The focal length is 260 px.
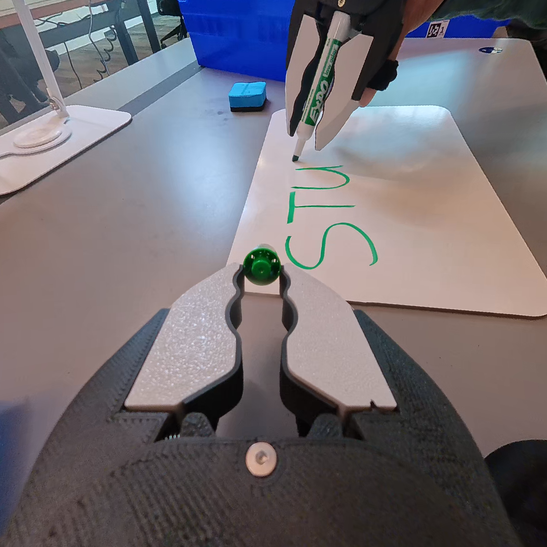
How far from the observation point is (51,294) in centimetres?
20.0

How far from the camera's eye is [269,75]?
0.469m

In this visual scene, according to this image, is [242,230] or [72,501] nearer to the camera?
[72,501]

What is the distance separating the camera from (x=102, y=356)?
0.546 feet

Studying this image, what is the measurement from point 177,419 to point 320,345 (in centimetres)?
4.5

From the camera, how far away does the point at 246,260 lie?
12.1 centimetres

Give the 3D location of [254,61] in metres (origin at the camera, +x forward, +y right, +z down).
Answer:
(0.466, -0.034, -0.370)

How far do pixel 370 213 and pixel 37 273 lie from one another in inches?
11.82

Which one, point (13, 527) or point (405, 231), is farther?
point (405, 231)

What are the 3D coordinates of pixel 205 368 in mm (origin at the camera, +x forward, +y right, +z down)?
(71, -19, 27)

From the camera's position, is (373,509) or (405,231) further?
(405,231)

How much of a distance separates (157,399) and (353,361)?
0.054m

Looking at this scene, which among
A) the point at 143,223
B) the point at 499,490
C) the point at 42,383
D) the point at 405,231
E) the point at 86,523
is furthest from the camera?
the point at 143,223

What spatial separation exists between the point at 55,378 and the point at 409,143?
0.400 metres

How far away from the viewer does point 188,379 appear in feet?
0.221

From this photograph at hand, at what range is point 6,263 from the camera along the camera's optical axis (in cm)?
22.4

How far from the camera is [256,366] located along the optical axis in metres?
0.160

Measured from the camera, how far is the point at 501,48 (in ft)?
1.603

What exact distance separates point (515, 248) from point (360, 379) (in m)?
0.219

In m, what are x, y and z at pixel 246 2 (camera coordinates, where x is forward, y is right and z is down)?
(0.402, -0.041, -0.405)

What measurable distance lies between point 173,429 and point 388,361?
0.202 ft

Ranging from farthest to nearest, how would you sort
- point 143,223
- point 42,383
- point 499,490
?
1. point 143,223
2. point 42,383
3. point 499,490

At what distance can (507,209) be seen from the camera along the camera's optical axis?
0.235m
